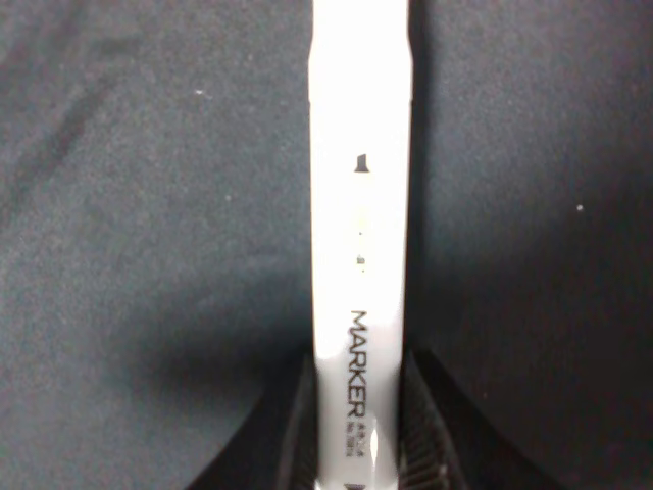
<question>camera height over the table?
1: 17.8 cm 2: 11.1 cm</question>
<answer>2</answer>
